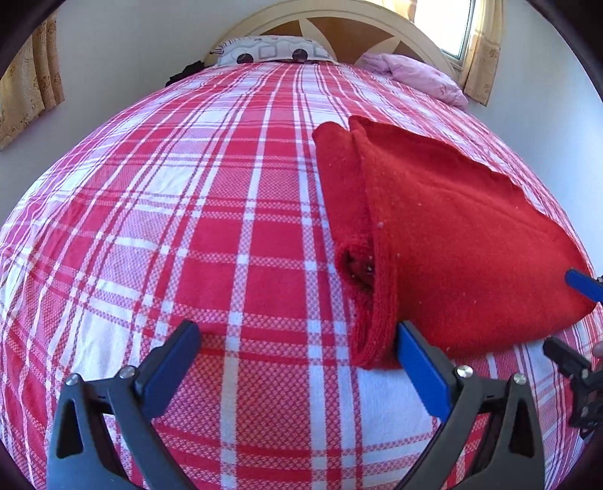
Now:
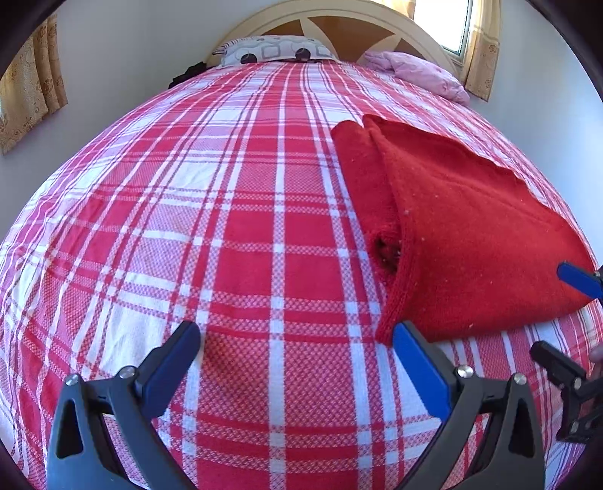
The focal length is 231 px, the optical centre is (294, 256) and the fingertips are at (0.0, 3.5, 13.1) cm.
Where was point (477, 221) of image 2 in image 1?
[465, 233]
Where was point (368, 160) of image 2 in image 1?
[347, 165]
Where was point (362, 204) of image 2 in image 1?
[335, 213]
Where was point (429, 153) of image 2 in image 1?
[417, 158]
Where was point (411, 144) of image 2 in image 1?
[399, 147]
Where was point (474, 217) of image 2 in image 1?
[462, 228]
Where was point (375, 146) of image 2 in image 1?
[356, 149]
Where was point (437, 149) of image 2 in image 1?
[428, 153]
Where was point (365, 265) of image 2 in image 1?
[334, 279]
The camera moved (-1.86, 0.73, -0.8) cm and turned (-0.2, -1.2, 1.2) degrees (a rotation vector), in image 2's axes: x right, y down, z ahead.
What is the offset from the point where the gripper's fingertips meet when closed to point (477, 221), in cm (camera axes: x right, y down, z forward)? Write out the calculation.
Match in image 1: (465, 233)
Lens distortion: too large to triangulate
Depth: about 15.0 cm
Right of the camera: about 15.6 cm
Down from the camera: about -3.0 cm
Offset = (right, down, depth) - fingertips = (15.6, -3.0, 15.0) - (0.0, 3.5, 13.1) = (15.6, -6.5, 1.9) cm
Between the fingers? no
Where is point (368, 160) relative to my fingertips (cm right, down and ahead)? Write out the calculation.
Match in image 1: (347, 165)
Lens distortion: too large to triangulate
Depth: about 16.7 cm
Right of the camera: about 5.9 cm
Down from the camera: about -7.7 cm
Offset = (right, down, depth) - fingertips = (5.9, -7.7, 16.7) - (0.0, 3.5, 13.1) = (5.9, -11.2, 3.6) cm
Between the fingers? no
